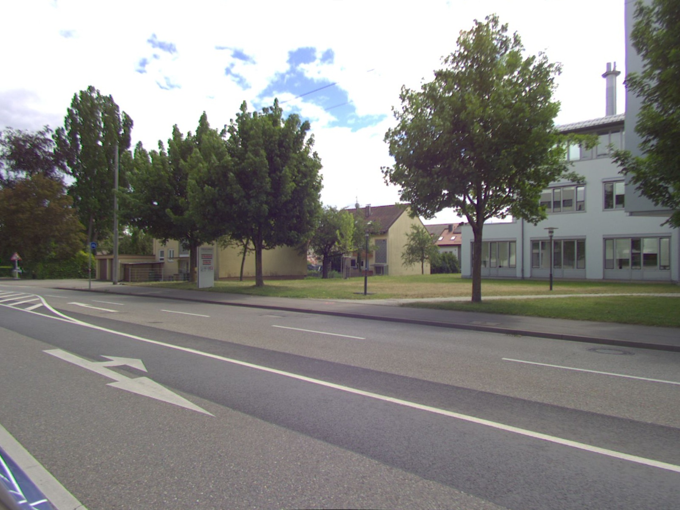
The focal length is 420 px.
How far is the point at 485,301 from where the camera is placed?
15483 mm

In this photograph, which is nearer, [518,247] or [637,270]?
[637,270]

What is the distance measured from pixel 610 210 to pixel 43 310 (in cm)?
3236

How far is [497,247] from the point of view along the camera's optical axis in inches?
1344

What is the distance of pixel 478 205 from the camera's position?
15815 millimetres

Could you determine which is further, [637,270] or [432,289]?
[637,270]

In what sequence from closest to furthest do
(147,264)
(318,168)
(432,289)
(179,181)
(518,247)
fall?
(432,289), (318,168), (179,181), (518,247), (147,264)

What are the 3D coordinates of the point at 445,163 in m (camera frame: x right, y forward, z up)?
(3.67, 14.75, 3.10)

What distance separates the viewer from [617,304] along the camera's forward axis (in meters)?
13.7

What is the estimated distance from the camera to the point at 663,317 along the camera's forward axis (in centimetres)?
1071

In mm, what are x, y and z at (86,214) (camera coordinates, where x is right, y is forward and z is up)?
(-38912, 65031, 6022)

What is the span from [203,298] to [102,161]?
55.5 meters

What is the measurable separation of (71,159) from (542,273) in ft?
207

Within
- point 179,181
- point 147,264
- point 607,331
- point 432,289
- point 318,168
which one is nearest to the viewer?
point 607,331

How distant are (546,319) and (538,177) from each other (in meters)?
5.97

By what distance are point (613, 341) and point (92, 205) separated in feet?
231

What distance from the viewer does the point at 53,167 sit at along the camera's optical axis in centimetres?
5911

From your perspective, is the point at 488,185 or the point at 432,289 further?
the point at 432,289

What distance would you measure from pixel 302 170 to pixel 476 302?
11620 millimetres

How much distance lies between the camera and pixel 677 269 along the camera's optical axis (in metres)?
26.6

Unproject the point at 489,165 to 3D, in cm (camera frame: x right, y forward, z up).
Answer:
(472, 1338, 274)

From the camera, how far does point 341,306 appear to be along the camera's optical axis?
50.6 feet

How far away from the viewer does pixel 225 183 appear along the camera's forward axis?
70.0 ft
